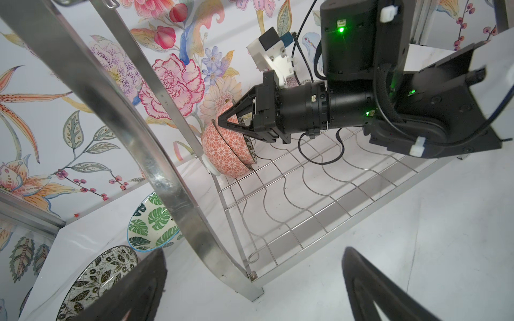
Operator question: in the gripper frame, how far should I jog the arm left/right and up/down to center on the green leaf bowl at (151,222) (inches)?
left by 8 inches, down by 7 inches
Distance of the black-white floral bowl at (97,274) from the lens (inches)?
11 inches
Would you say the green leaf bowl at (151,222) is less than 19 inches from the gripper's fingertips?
yes
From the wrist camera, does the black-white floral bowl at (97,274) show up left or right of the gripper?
left
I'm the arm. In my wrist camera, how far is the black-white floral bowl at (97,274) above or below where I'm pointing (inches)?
down by 8 inches
